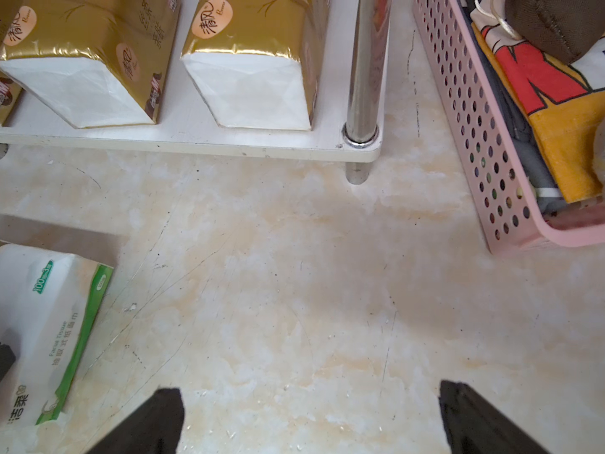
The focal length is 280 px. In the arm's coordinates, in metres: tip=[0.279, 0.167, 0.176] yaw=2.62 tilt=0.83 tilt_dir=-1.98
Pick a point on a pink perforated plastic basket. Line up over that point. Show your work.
Pink perforated plastic basket: pixel (603, 231)
Going straight down, the gripper lands at: (332, 382)
Error right in the picture ≈ 0.182 m
Error up in the picture ≈ 0.092 m
Picture right, in the arm's axes = (cos(yaw), sin(yaw)) = (cos(2.62), sin(2.62)) = (-0.867, 0.498)
Picture up, in the arm's axes = (-sin(yaw), cos(yaw)) = (-0.498, -0.867)
Move = error right × picture right + error up × picture up = 0.182 × (-0.867, 0.498) + 0.092 × (-0.498, -0.867) = (-0.204, 0.011) m
Target = tip + move = (0.279, 0.167) + (-0.204, 0.011) = (0.075, 0.178) m
Length of the move = √((-0.204)² + 0.011²) = 0.204 m
Lined up already (within 0.02 m)? 0.204 ≥ 0.02, so no
